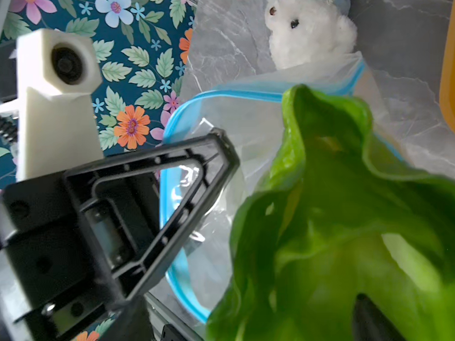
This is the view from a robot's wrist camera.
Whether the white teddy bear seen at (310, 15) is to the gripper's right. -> yep
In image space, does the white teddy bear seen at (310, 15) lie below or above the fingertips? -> above
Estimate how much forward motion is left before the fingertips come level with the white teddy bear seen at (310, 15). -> roughly 0.364 m
